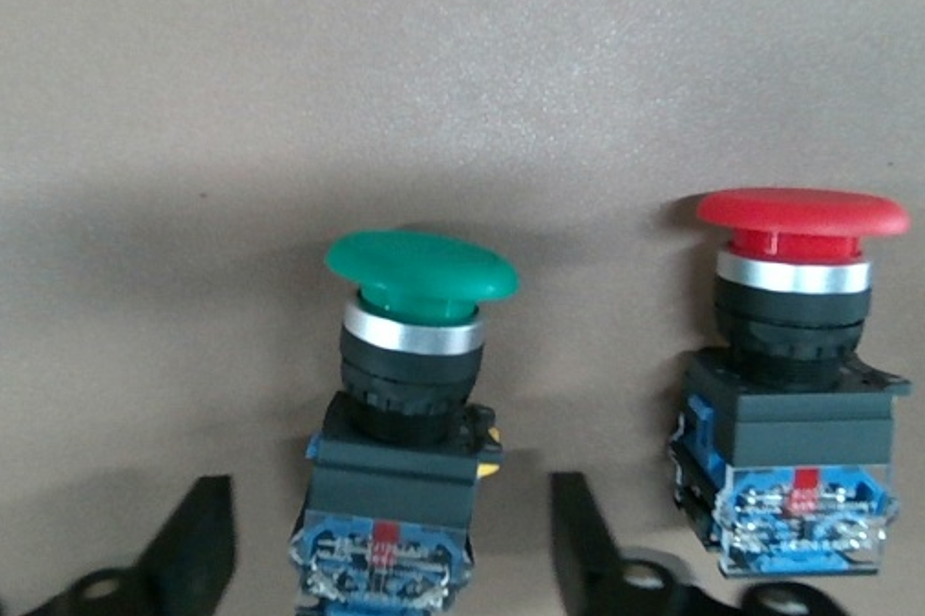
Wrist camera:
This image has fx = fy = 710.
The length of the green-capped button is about 0.035 m.
